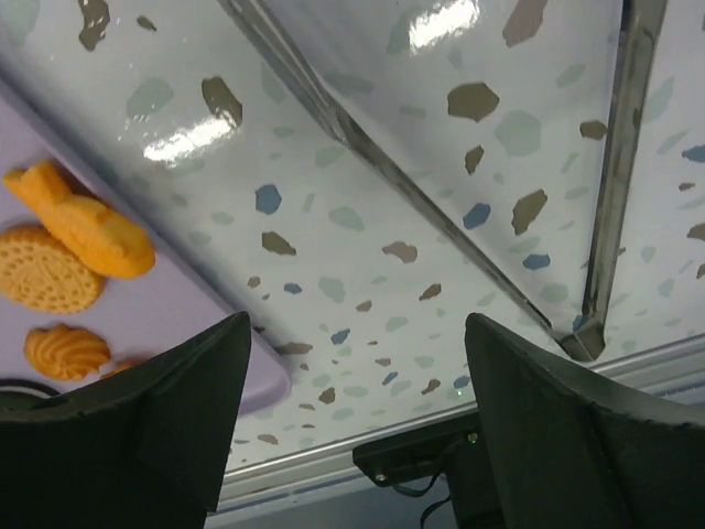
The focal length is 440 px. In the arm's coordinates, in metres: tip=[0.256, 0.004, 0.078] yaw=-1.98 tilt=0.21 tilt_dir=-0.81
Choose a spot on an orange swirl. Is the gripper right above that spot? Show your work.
Orange swirl: at (64, 353)
Spot straight below the gripper: (345, 213)
Gap right in the picture ≈ -0.153 m
Gap up in the picture ≈ -0.072 m
Picture right, in the arm's axes = (cos(yaw), sin(yaw)) = (cos(-1.98), sin(-1.98)) = (-0.398, -0.917)
Picture up, in the arm's axes = (-sin(yaw), cos(yaw)) = (0.917, -0.398)
Move = gap right × picture right + gap up × picture up = -0.153 × (-0.398, -0.917) + (-0.072) × (0.917, -0.398) = (-0.005, 0.169) m
Target = tip + move = (0.256, 0.004) + (-0.005, 0.169) = (0.251, 0.173) m
Length of the move = √((-0.005)² + 0.169²) = 0.169 m
Lined up (within 0.02 m)? 0.169 ≥ 0.02, so no
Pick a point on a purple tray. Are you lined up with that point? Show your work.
Purple tray: at (145, 314)
Spot straight below the gripper: (345, 213)
Gap right in the picture ≈ -0.109 m
Gap up in the picture ≈ -0.056 m
Picture right, in the arm's axes = (cos(yaw), sin(yaw)) = (cos(-1.98), sin(-1.98)) = (-0.398, -0.917)
Picture up, in the arm's axes = (-sin(yaw), cos(yaw)) = (0.917, -0.398)
Move = gap right × picture right + gap up × picture up = -0.109 × (-0.398, -0.917) + (-0.056) × (0.917, -0.398) = (-0.008, 0.122) m
Target = tip + move = (0.256, 0.004) + (-0.008, 0.122) = (0.248, 0.126) m
Length of the move = √((-0.008)² + 0.122²) = 0.122 m
Lined up (within 0.02 m)? 0.122 ≥ 0.02, so no
